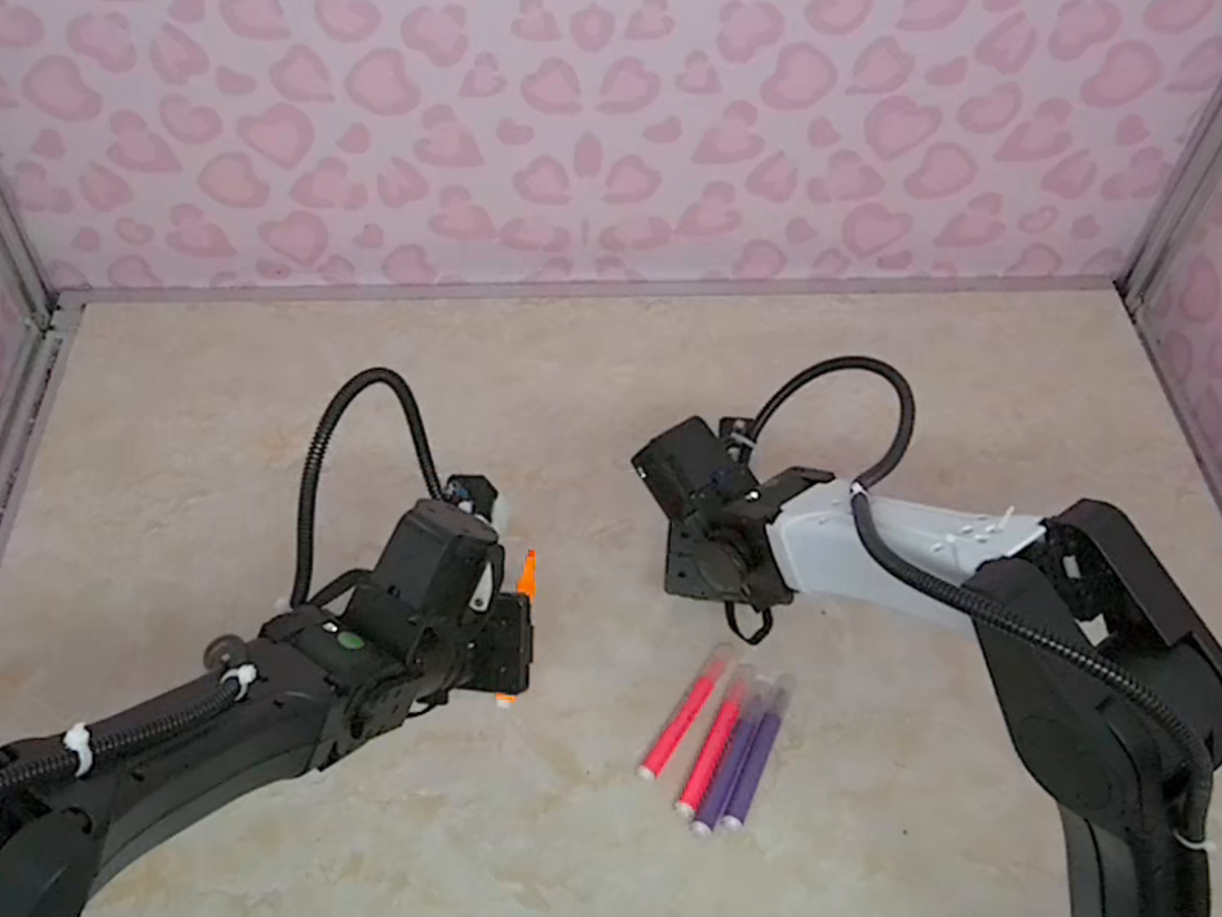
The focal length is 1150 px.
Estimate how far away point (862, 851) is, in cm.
86.2
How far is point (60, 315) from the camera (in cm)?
125.0
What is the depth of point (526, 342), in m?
1.201
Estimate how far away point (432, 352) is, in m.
1.184
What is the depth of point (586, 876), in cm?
85.3
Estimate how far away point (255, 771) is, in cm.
57.5
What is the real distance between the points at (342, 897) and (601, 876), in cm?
19.1
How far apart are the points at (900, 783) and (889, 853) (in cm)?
5.4
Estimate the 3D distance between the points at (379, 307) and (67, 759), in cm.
79.3
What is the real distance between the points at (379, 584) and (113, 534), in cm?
46.4
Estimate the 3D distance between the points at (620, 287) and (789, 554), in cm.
59.3
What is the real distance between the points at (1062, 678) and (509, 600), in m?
0.367
